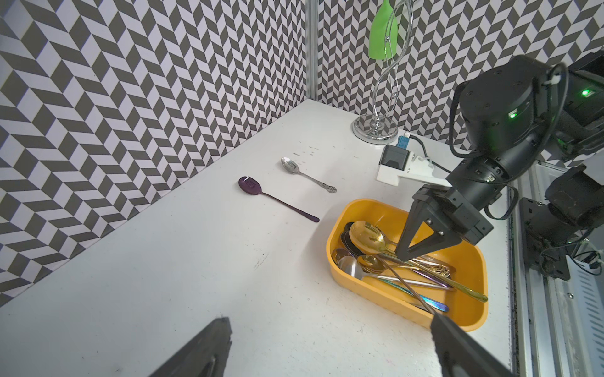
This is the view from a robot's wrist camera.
The estimated depth of the point at (209, 111) from the camera is twenty-one inches.
From the point at (540, 55) to the heaped spoons near (369, 262) it is twenty-five inches.
From where the picture was taken, the heaped spoons near (369, 262) is about fifteen inches away.
The point at (72, 32) lies at a distance from the point at (265, 166) of about fifteen inches.
Looking through the camera, the point at (265, 166) is about twenty-three inches away.
The range from the camera to the point at (250, 63) is twenty-three inches.
Measured point to point, the point at (250, 63) and the point at (115, 341) are twenty-four inches apart.
Seen from the camera, the point at (115, 341) lies at a depth of twelve inches.
